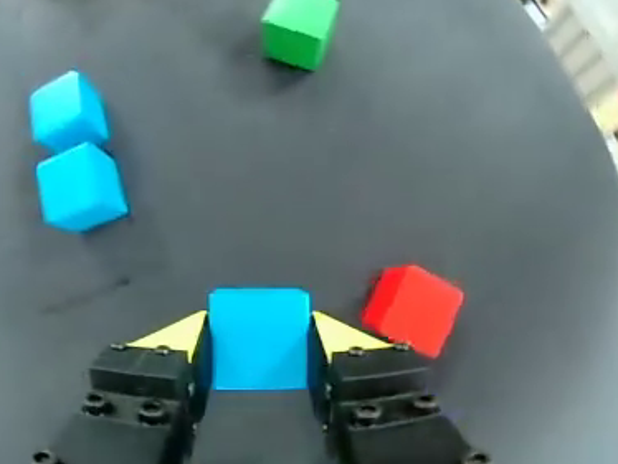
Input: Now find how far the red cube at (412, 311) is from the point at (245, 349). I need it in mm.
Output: Approximately 70 mm.
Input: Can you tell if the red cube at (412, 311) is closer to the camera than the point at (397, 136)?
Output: Yes.
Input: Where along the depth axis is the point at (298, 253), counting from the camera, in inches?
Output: Approximately 6.4 in.
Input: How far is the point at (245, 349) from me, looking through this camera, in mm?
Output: Approximately 103 mm.
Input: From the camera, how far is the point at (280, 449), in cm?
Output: Approximately 15.0 cm.
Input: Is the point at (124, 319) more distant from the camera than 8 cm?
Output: Yes.
